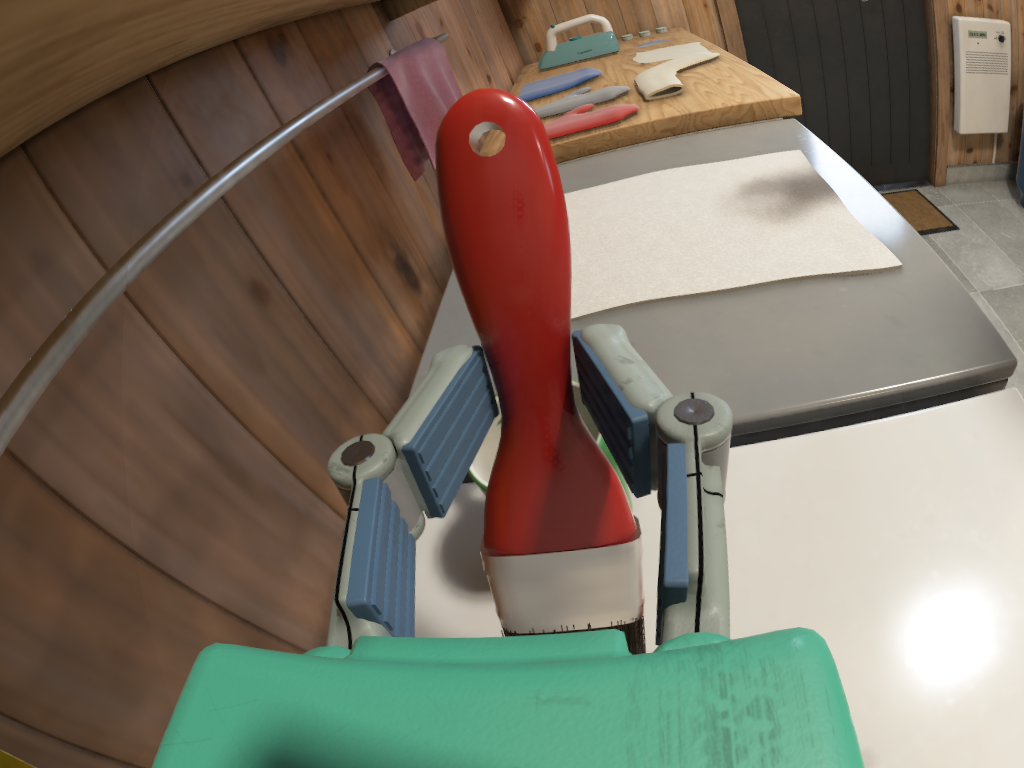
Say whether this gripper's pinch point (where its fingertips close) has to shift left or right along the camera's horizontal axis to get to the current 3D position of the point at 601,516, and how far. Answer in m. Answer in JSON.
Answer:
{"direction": "right", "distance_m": 0.021}

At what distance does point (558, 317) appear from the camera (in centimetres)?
12.1

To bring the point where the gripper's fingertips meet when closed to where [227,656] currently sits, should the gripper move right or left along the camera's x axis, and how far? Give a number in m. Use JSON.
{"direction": "left", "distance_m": 0.038}

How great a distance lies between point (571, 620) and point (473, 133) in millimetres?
150

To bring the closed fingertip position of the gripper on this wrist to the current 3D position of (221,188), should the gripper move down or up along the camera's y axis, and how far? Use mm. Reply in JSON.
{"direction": "up", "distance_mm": 102}

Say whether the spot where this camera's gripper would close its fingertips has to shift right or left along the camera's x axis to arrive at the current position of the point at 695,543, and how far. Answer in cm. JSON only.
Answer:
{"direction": "right", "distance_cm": 2.1}

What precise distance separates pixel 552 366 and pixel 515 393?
0.012m

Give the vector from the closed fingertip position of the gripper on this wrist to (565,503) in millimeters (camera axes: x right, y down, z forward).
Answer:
(10, 32, 12)

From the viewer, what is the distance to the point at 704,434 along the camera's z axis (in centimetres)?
8.3

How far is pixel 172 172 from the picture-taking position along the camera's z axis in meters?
0.270

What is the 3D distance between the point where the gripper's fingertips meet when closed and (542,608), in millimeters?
77

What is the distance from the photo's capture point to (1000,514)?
0.657 feet

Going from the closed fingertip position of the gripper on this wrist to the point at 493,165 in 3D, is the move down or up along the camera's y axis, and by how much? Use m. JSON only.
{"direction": "up", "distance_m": 0.053}

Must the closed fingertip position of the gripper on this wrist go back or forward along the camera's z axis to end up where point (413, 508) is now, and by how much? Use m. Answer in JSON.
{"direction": "back", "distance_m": 0.022}

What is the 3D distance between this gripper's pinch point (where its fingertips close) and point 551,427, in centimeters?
1.2

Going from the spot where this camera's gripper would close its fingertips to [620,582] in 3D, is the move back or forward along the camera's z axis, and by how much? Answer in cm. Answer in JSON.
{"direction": "forward", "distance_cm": 2.0}

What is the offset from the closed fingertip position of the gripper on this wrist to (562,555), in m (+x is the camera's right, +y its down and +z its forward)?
(0.010, 0.050, 0.017)

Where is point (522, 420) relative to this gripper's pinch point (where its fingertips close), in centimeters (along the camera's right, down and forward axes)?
(-0.3, 0.8, 0.4)

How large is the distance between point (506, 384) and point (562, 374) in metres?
0.015

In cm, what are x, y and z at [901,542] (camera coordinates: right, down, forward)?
(23.8, 9.7, 22.7)
